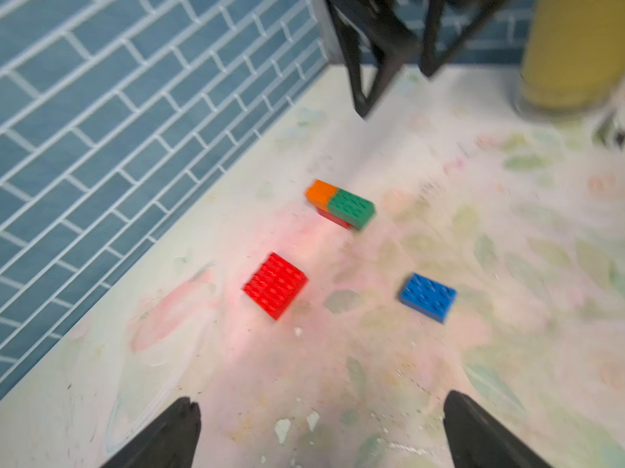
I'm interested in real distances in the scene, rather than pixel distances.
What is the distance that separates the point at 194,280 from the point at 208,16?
45.1 cm

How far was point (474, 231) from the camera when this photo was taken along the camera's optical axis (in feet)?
1.013

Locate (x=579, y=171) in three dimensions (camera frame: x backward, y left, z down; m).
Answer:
(-0.303, -0.314, -0.068)

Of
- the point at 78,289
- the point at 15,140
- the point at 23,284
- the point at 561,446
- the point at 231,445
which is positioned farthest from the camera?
the point at 78,289

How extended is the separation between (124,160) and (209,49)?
253mm

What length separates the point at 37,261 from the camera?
1.518ft

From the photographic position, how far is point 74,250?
1.612 ft

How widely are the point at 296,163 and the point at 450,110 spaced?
281mm

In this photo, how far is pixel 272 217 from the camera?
0.458 m

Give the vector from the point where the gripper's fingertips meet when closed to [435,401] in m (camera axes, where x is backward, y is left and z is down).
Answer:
(-0.139, -0.111, 0.089)

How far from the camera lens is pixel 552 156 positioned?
32.6 cm

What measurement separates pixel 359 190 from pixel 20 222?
53.8 cm

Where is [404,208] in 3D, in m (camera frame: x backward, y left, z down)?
(-0.365, -0.129, -0.032)

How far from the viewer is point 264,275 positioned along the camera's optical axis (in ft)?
1.122

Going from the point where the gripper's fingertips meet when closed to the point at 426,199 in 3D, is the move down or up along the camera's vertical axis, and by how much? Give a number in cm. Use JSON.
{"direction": "up", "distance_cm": 9.9}

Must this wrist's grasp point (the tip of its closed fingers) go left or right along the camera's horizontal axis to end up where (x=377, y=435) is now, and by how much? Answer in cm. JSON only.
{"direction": "right", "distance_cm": 5.8}

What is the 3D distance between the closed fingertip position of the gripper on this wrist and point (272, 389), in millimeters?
234

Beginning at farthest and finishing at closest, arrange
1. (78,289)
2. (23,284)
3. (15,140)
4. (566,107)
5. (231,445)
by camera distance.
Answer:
1. (78,289)
2. (23,284)
3. (15,140)
4. (566,107)
5. (231,445)

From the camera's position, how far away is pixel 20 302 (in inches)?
18.32

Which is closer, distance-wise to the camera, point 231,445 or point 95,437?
point 231,445

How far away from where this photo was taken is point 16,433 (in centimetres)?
40.3

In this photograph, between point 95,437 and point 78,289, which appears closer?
point 95,437

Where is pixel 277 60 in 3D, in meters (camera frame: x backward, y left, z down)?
(-0.630, 0.078, -0.370)

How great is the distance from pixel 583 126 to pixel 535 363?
0.302 meters

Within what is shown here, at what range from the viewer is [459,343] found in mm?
250

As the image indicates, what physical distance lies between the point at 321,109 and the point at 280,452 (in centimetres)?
57.9

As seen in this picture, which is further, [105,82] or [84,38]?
[105,82]
